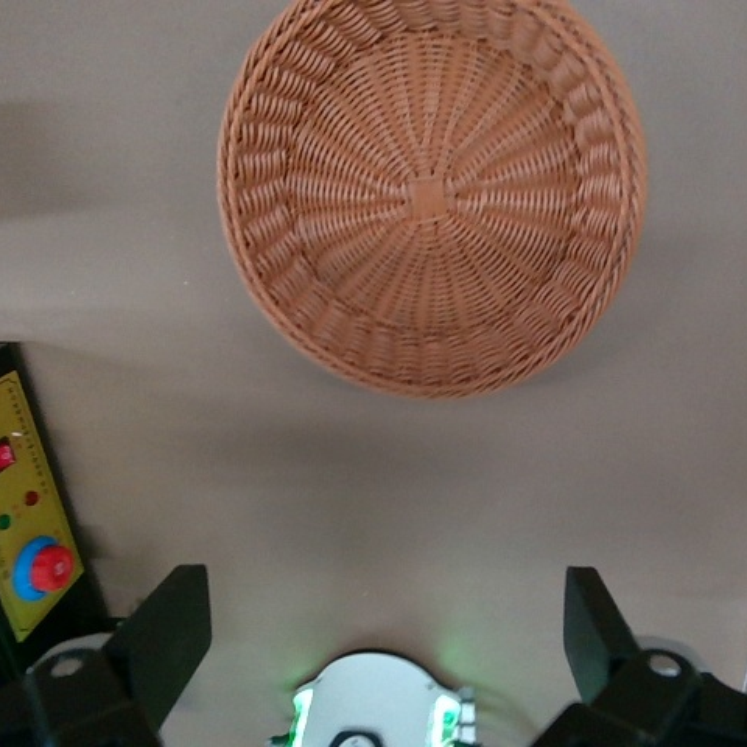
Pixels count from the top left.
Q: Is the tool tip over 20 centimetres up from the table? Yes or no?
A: yes
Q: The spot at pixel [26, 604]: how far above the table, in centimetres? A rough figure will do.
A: 9 centimetres
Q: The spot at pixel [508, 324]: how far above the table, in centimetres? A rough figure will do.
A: 2 centimetres
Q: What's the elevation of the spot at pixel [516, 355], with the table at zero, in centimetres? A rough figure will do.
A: 4 centimetres
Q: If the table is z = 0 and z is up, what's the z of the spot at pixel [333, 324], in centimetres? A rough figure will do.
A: 3 centimetres
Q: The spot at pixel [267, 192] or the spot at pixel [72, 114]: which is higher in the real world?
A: the spot at pixel [267, 192]
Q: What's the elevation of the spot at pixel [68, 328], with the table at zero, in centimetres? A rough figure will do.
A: 0 centimetres
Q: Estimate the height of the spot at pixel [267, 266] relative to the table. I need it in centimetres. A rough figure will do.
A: 4 centimetres
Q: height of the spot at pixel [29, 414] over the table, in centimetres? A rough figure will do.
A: 2 centimetres
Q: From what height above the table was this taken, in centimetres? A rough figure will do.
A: 48 centimetres
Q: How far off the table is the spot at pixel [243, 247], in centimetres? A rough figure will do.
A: 5 centimetres
